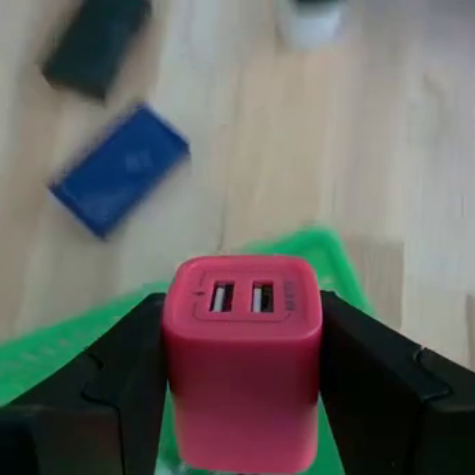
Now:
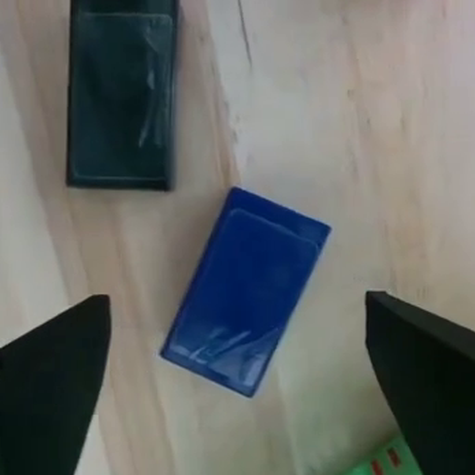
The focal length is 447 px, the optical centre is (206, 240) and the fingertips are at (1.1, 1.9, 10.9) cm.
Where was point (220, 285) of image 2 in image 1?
[108, 154]
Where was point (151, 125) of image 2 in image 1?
[105, 58]
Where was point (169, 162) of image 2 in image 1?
[108, 84]
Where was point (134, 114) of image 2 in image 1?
[98, 49]
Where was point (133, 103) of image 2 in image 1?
[99, 39]
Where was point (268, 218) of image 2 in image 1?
[156, 123]
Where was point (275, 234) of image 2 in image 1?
[157, 133]
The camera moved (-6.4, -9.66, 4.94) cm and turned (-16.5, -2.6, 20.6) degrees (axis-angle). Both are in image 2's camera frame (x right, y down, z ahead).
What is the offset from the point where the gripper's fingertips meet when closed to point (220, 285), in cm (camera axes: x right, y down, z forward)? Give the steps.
Same point in image 1: (108, 154)
Lens distortion: small
With the camera's turn undone = (108, 154) rotated by (16.5, 2.6, -20.6) degrees = (71, 55)
Parallax in y = 55 - 285 = -230 px
Pixels from centre = 55 - 240 = -185 px
Depth = (focal length × move down - pixels from centre × move ahead) / parallax = (447 × (-9.66) - (-185) × 4.94) / (-230) = (-4318.02 - (-913.9)) / (-230) = -3404.12 / (-230) = 14.8 cm
Right of the camera = (x - centre x) × depth / focal length = (220 - 206) × 14.8 / 447 = 0.5 cm
Down from the camera = (y - centre y) × depth / focal length = (285 - 240) × 14.8 / 447 = 1.5 cm
Offset = (right, down, depth) - fingertips = (0.5, 1.5, 14.8) - (1.1, 1.9, 10.9) = (-0.6, -0.4, 3.9) cm
Would the fingertips close on that exact spot? no
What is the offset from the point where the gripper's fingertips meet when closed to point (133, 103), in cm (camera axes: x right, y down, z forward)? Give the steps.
Same point in image 1: (99, 39)
Lens distortion: small
With the camera's turn undone = (99, 39) rotated by (16.5, 2.6, -20.6) degrees = (3, -76)
Parallax in y = -76 - 103 = -179 px
Pixels from centre = -76 - 240 = -316 px
Depth = (focal length × move down - pixels from centre × move ahead) / parallax = (447 × (-9.66) - (-316) × 4.94) / (-179) = (-4318.02 - (-1561.04)) / (-179) = -2756.98 / (-179) = 15.4 cm
Right of the camera = (x - centre x) × depth / focal length = (133 - 206) × 15.4 / 447 = -2.5 cm
Down from the camera = (y - centre y) × depth / focal length = (103 - 240) × 15.4 / 447 = -4.7 cm
Offset = (right, down, depth) - fingertips = (-2.5, -4.7, 15.4) - (1.1, 1.9, 10.9) = (-3.6, -6.6, 4.5) cm
Would the fingertips close on that exact spot? no
